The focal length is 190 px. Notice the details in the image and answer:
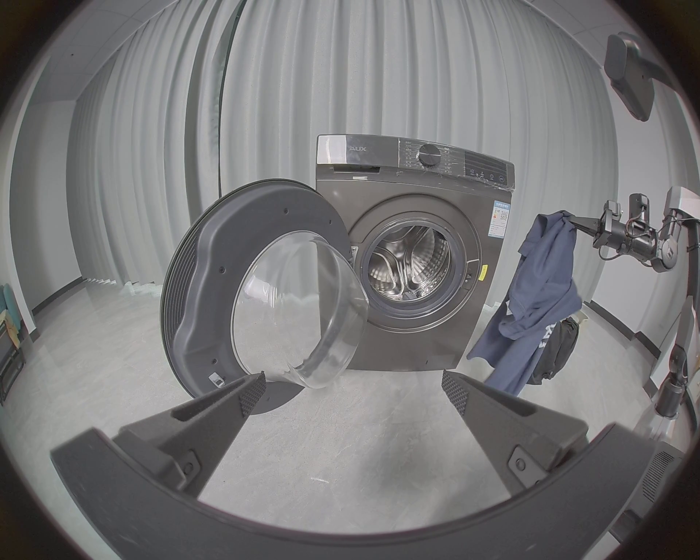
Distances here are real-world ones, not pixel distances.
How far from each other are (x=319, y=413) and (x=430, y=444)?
0.391 metres

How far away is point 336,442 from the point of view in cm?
48.4

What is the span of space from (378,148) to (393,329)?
1.873 feet

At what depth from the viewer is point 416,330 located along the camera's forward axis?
0.649 meters

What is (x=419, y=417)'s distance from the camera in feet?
1.842

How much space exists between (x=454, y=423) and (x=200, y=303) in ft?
2.659

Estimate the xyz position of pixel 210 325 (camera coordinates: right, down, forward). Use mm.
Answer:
(-171, 57, 197)

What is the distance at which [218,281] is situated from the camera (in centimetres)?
19.9

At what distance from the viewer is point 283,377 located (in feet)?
0.846

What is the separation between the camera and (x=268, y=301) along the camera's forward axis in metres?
0.245

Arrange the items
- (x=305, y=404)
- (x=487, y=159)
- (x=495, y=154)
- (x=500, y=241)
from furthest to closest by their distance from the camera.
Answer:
(x=495, y=154)
(x=305, y=404)
(x=500, y=241)
(x=487, y=159)

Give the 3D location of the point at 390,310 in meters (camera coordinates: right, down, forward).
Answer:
(0.137, 0.107, 0.627)

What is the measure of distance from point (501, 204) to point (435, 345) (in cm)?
54.7

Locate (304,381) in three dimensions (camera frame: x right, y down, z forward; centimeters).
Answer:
(-6.7, 15.0, 25.5)

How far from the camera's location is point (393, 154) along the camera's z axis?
42.5cm

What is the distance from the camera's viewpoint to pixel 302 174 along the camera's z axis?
0.917 meters

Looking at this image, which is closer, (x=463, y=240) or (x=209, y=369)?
(x=209, y=369)

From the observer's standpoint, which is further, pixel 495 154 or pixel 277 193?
pixel 495 154

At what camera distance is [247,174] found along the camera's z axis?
2.902ft

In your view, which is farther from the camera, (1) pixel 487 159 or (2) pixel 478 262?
(2) pixel 478 262

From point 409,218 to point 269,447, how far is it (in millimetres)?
815

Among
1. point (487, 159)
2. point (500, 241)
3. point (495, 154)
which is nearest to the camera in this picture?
point (487, 159)

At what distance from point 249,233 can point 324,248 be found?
0.513 ft
